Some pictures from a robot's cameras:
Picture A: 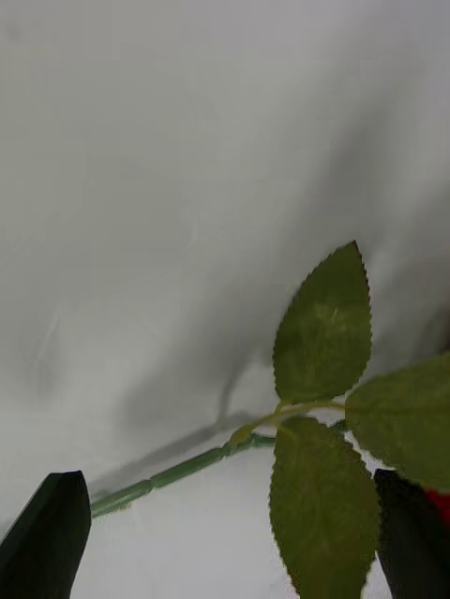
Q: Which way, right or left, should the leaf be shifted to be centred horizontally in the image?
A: left
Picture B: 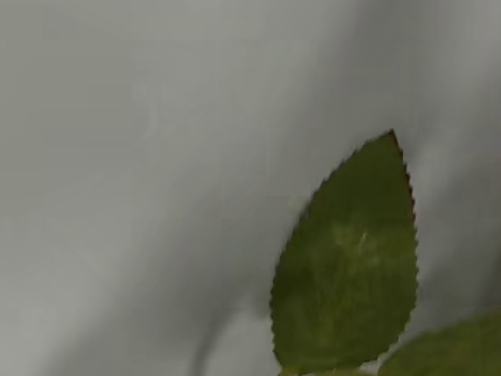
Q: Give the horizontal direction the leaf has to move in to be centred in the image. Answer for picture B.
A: left
